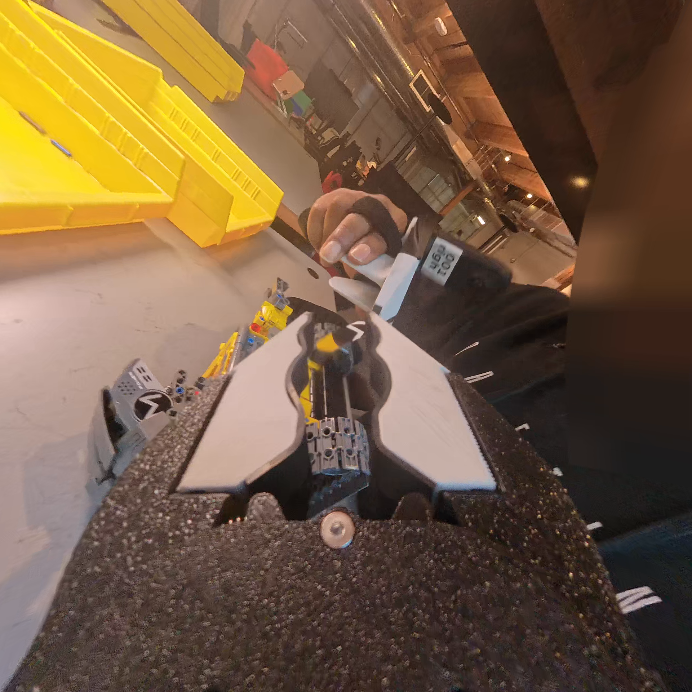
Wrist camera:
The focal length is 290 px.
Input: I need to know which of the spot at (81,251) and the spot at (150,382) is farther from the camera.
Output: spot at (81,251)
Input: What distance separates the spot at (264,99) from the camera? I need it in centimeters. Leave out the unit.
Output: 261.9
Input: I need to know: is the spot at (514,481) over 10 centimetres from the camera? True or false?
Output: false
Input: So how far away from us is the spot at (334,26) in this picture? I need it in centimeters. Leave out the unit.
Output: 415.0
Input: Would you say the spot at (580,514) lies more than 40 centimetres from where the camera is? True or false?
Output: false
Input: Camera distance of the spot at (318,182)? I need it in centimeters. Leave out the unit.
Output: 117.6
